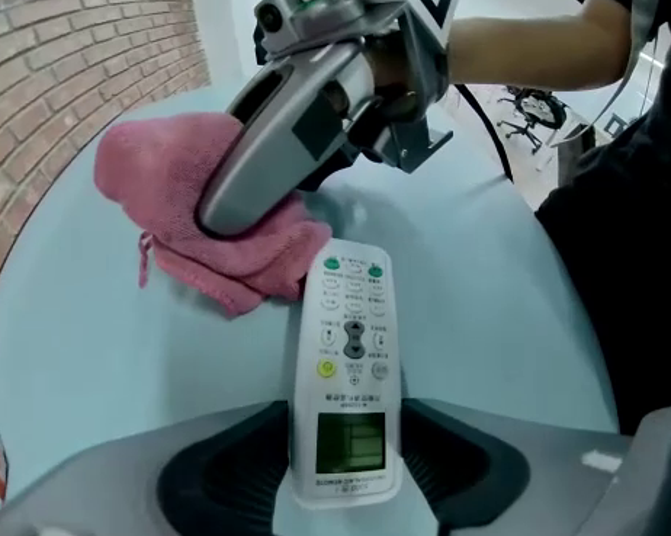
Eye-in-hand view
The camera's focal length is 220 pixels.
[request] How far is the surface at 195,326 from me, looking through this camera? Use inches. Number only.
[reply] 4.6
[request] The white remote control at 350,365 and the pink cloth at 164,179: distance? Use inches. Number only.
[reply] 4.4
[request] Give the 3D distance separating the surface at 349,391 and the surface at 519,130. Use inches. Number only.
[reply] 125.5
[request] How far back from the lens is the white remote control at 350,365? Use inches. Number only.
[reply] 3.6
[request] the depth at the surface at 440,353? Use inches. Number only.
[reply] 4.4
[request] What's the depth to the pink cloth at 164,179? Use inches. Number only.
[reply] 3.0
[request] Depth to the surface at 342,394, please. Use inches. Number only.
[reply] 3.3
